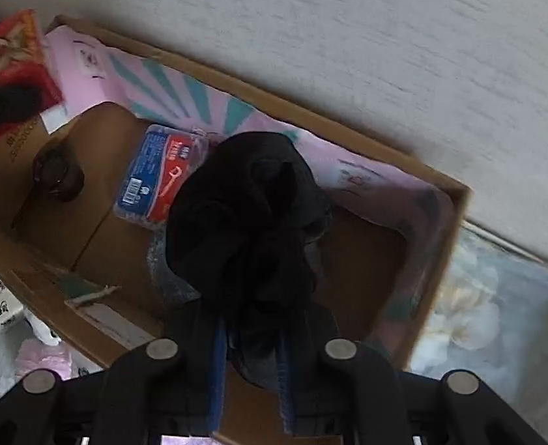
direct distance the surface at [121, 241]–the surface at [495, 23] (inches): 11.0
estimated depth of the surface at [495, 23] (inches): 4.5
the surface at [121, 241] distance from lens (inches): 11.5
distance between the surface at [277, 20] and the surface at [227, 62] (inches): 2.1
